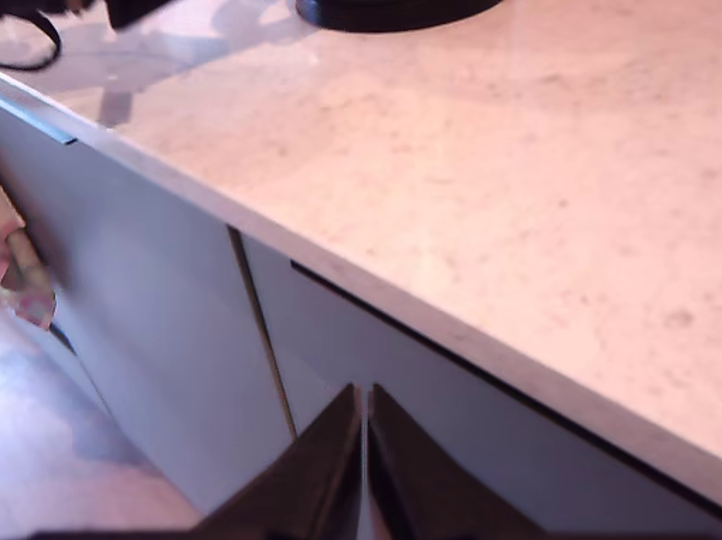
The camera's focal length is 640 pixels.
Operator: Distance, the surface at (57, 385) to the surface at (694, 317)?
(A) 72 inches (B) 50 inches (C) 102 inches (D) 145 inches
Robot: (B)
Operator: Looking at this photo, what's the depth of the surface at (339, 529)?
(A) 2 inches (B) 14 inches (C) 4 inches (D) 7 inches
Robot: (C)
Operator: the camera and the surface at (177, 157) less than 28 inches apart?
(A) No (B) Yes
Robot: (B)
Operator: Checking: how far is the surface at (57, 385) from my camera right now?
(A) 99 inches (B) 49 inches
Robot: (B)
